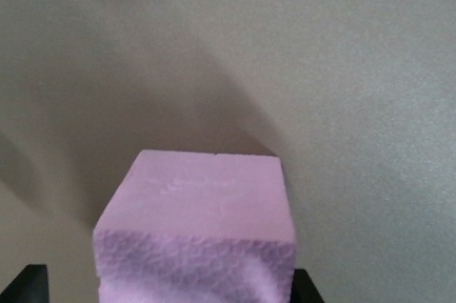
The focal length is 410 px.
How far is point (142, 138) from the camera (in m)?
0.17
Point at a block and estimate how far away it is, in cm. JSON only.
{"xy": [195, 230], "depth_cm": 11.8}
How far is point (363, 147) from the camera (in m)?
0.17
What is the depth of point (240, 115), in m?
0.17
